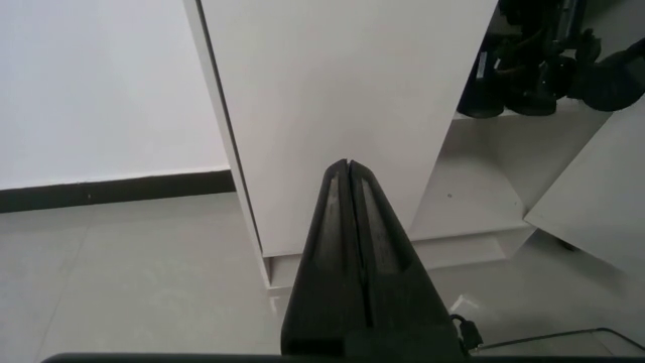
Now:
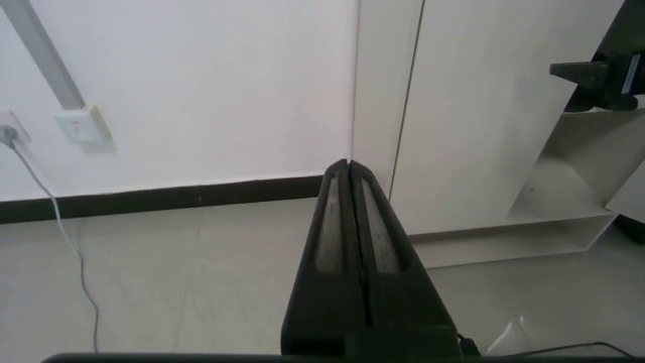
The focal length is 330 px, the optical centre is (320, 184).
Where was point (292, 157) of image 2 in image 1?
[184, 152]
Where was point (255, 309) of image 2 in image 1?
[131, 324]
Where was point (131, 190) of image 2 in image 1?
[3, 187]
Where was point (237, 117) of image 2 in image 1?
[102, 108]
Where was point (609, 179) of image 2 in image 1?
[533, 188]
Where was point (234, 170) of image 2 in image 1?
[119, 166]
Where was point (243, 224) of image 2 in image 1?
[135, 225]
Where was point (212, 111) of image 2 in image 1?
[68, 102]
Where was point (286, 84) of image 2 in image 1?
[151, 69]
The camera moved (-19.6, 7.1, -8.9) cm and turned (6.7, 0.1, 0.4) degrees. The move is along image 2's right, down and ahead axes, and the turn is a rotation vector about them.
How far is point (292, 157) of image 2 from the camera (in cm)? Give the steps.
In image 1: (184, 152)
Lens distortion: small
Without the rotation = (184, 152) rotated by (-6.7, -0.1, -0.4) degrees = (184, 192)
Shift in x = 184 - 292 = -108 px
Pixels from centre = 184 - 320 = -136 px
Depth = (focal length × move right - pixels from centre × move ahead) / shift = (330 × (-19.6) - (-136) × (-8.9)) / (-108) = (-6468 - 1210.4) / (-108) = -7678.4 / (-108) = 71.1 cm
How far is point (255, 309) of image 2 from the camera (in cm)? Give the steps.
In image 1: (131, 324)
Lens distortion: small
Without the rotation = (131, 324) rotated by (-6.7, -0.1, -0.4) degrees = (120, 374)
Shift in x = 120 - 255 = -135 px
Pixels from centre = 120 - 320 = -200 px
Depth = (focal length × move right - pixels from centre × move ahead) / shift = (330 × (-19.6) - (-200) × (-8.9)) / (-135) = (-6468 - 1780) / (-135) = -8248 / (-135) = 61.1 cm
